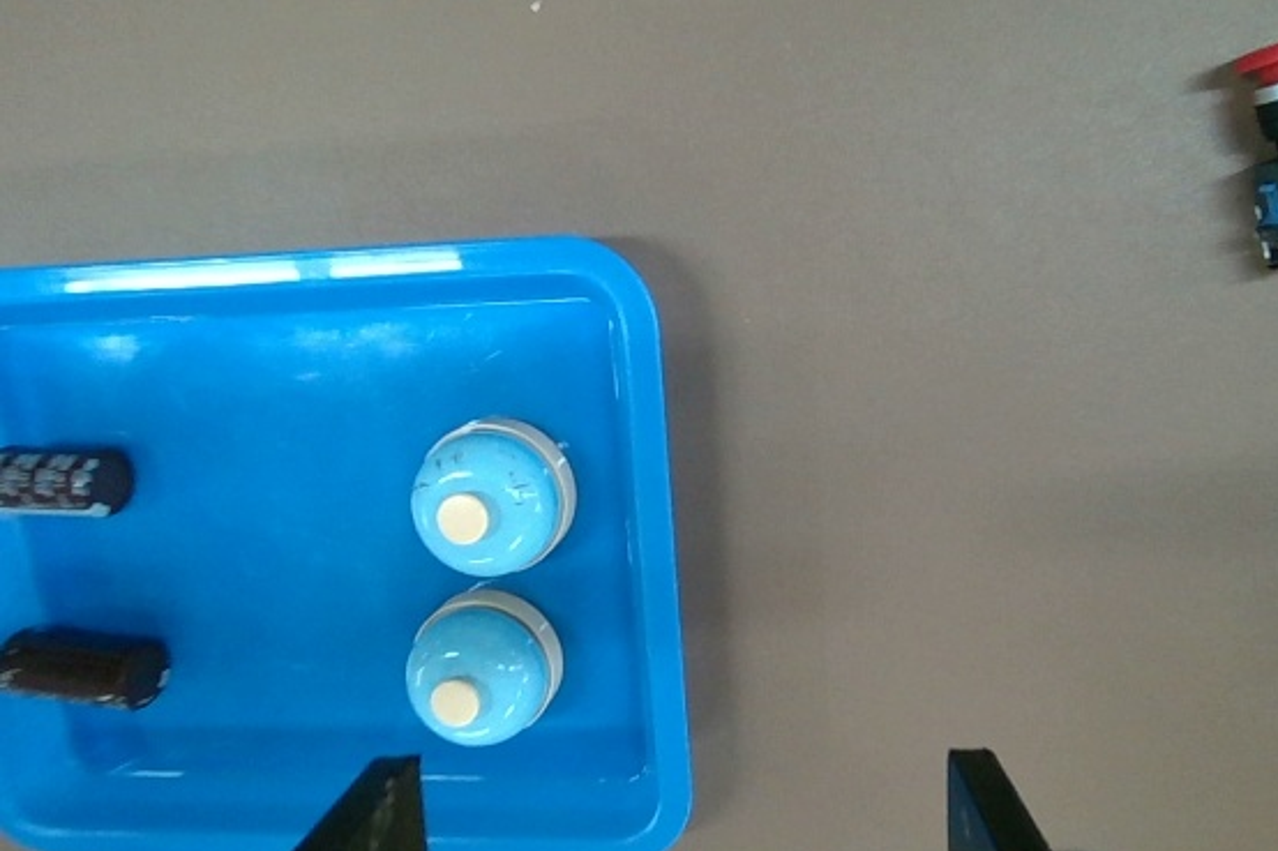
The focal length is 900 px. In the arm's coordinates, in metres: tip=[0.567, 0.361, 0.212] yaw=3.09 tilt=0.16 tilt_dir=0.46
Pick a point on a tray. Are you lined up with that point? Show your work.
Tray: pixel (273, 393)
Where the gripper would land: (781, 491)
Gap right in the picture ≈ -0.216 m
Gap up in the picture ≈ 0.041 m
Picture right, in the arm's axes = (cos(yaw), sin(yaw)) = (cos(3.09), sin(3.09)) = (-0.999, 0.052)
Picture up, in the arm's axes = (-sin(yaw), cos(yaw)) = (-0.052, -0.999)
Move = gap right × picture right + gap up × picture up = -0.216 × (-0.999, 0.052) + 0.041 × (-0.052, -0.999) = (0.214, -0.052) m
Target = tip + move = (0.567, 0.361) + (0.214, -0.052) = (0.781, 0.309) m
Length of the move = √(0.214² + (-0.052)²) = 0.220 m
Lined up (within 0.02 m)? 0.220 ≥ 0.02, so no
